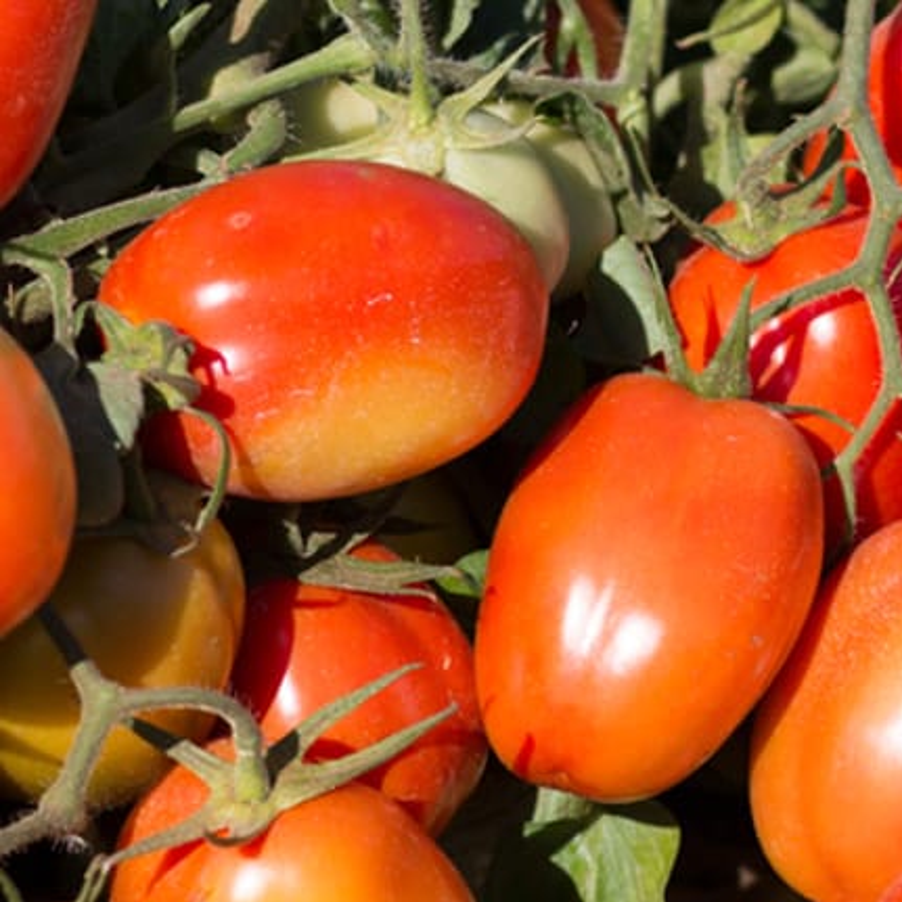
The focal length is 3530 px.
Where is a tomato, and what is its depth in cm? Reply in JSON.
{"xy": [335, 325], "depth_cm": 52.3}
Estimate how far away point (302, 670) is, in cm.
54.3
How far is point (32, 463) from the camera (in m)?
0.483
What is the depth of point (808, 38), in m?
0.705
